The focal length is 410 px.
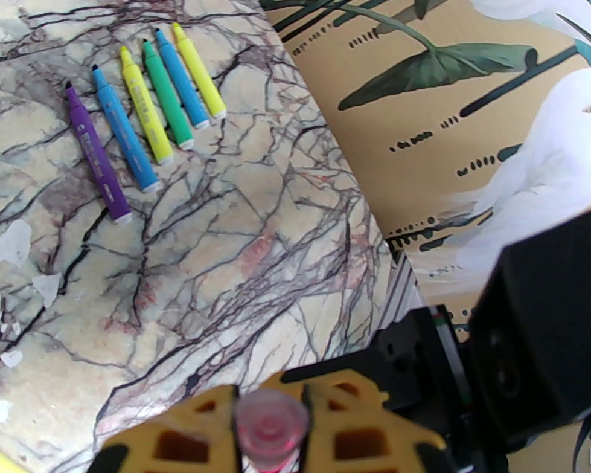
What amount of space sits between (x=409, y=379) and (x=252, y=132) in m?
0.379

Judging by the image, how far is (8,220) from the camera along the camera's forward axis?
211 millimetres

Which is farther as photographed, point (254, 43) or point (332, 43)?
point (332, 43)

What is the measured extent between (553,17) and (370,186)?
454 mm

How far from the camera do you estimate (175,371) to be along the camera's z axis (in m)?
0.291

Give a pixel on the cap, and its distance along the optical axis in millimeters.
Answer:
(271, 426), 72 millimeters

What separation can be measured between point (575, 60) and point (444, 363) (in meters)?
0.610

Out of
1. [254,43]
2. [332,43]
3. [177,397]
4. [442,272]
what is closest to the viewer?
[177,397]

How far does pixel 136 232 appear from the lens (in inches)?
11.70

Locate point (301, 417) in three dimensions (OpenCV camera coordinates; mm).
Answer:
(2, 37, 75)

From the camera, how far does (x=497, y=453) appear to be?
0.118 metres

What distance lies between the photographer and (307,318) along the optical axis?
1.466ft

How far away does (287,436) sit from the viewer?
0.228ft

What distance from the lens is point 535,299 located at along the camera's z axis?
0.228ft

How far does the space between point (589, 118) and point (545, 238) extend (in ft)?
2.097

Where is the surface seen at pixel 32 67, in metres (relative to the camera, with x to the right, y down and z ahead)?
(-0.205, -0.129, 0.242)

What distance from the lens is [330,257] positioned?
523 millimetres
